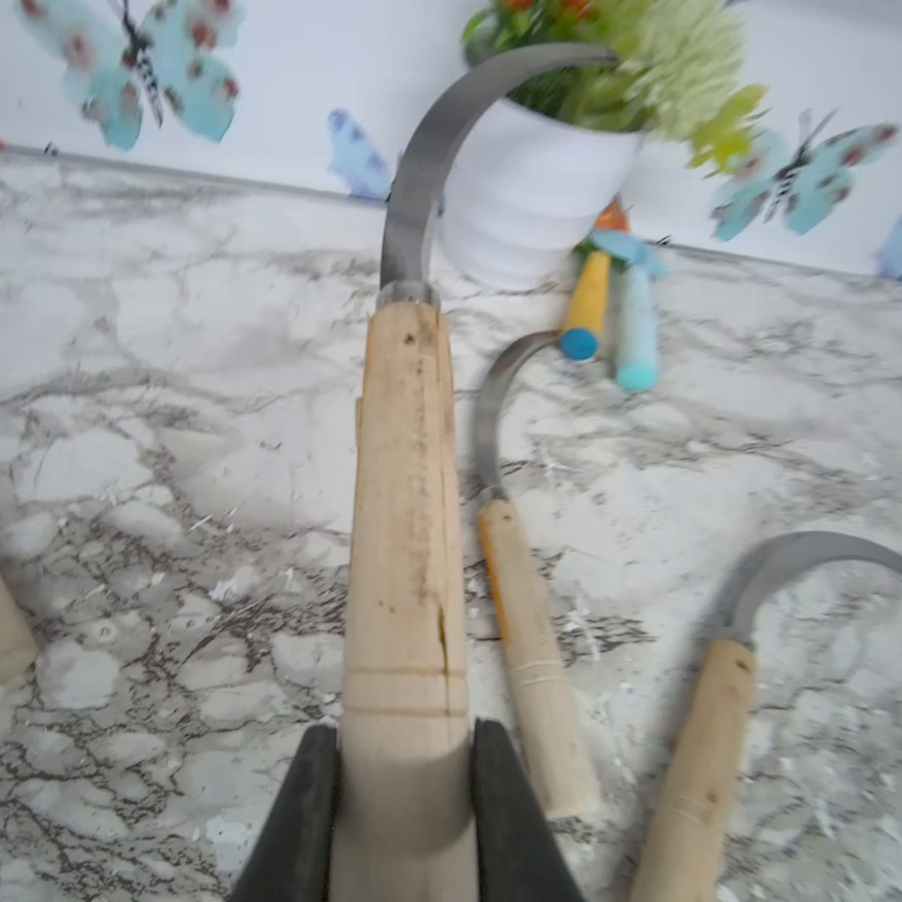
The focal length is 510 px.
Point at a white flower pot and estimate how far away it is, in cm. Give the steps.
Position in the image: (531, 205)
Opposite edges: (476, 281), (565, 123)
Span in the image = √((565 − 476)² + (281 − 123)²) = 181 px
Real span ≈ 10.6 cm
Depth = focal length × real span / span in the image = 510 × 10.6 / 181 = 29.9 cm
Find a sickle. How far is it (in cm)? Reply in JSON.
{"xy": [403, 510], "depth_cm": 9.3}
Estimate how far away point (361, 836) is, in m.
0.069
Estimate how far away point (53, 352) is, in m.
0.286
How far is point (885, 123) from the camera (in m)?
0.408
